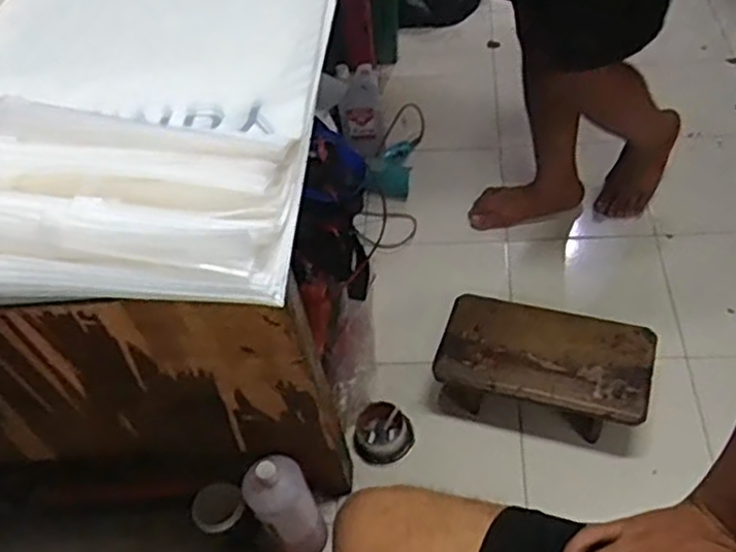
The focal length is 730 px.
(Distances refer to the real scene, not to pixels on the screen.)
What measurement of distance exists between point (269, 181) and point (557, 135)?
1.103m

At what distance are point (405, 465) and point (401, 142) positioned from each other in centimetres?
83.5

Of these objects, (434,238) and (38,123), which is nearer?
(38,123)

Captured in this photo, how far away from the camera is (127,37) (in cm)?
64.3

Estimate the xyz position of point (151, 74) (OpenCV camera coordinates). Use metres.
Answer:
(-0.174, -0.162, 0.600)

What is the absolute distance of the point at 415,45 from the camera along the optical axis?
2.012 m

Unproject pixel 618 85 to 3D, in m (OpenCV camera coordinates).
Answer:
(0.455, -0.346, 1.301)

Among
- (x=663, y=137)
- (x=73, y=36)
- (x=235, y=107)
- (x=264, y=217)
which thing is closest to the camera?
(x=264, y=217)

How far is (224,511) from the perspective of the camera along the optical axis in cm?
105.8

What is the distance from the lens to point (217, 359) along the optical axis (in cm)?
89.2

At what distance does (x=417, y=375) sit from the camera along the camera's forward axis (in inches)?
49.97

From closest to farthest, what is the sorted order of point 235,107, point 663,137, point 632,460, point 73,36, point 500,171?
point 235,107 < point 73,36 < point 632,460 < point 663,137 < point 500,171

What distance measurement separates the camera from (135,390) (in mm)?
946

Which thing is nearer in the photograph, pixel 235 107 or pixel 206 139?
pixel 206 139

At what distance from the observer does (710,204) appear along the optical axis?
1.528m

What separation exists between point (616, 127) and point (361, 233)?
1.866 feet

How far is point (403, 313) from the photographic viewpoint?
150.6cm

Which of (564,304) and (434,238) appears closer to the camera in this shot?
(564,304)

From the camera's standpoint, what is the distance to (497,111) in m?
1.894

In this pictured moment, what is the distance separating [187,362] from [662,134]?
3.385ft

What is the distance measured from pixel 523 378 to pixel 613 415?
0.491 ft

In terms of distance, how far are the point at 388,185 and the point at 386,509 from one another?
1074 millimetres

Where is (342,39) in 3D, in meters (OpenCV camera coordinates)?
(-0.053, -0.496, 1.545)
